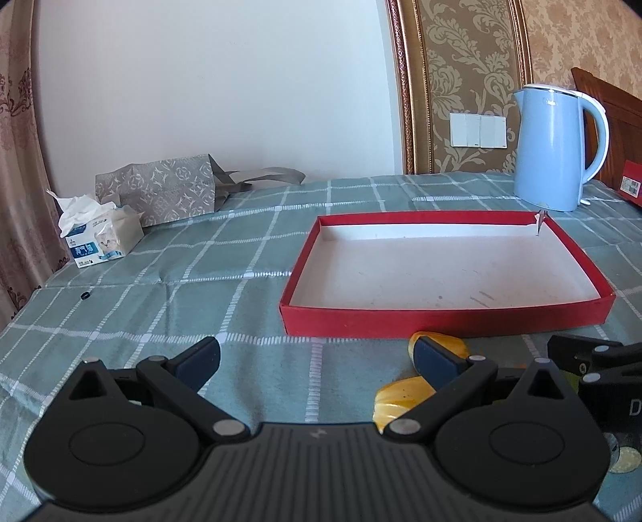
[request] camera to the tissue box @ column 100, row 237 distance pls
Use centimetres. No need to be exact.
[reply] 42 centimetres
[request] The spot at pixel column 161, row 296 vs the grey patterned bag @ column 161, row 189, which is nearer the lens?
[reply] The spot at pixel column 161, row 296
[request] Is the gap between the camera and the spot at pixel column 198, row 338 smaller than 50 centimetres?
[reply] Yes
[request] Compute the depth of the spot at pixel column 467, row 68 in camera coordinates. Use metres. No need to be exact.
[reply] 0.56 metres
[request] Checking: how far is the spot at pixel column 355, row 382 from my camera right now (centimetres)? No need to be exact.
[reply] 20 centimetres
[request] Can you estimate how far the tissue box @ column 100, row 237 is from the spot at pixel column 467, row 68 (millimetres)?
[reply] 890 millimetres
